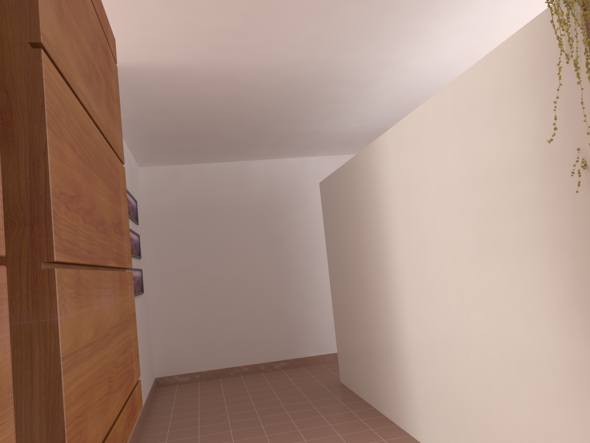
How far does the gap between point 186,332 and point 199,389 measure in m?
0.71

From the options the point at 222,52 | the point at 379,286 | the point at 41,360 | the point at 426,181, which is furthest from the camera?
the point at 379,286

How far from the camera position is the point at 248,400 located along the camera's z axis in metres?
4.71

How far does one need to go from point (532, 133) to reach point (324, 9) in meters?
1.30

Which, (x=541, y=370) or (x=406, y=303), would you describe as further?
(x=406, y=303)

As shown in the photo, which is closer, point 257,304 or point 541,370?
point 541,370

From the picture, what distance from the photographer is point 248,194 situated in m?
6.13

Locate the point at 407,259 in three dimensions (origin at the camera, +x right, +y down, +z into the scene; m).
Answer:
(0.70, 0.24, 3.19)

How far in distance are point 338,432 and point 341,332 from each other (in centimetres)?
136

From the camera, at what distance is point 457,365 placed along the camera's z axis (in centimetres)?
266

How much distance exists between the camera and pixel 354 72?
3620 mm

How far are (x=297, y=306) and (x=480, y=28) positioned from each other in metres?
3.87

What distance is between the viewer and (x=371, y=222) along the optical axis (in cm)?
378

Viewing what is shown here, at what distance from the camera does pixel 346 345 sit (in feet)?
15.5

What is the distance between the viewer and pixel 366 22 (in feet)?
9.38

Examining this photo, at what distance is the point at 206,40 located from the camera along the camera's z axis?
2.88 meters

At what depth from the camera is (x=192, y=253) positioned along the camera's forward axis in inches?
234

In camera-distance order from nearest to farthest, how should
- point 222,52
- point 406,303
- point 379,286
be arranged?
1. point 222,52
2. point 406,303
3. point 379,286

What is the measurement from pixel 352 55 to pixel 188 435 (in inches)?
117

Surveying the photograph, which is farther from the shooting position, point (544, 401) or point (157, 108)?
point (157, 108)

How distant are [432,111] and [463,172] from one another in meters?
0.44

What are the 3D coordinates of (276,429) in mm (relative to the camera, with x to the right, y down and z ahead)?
(-135, 1539, 3787)

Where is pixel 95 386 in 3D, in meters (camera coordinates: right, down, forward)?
(-0.38, 0.31, 0.96)
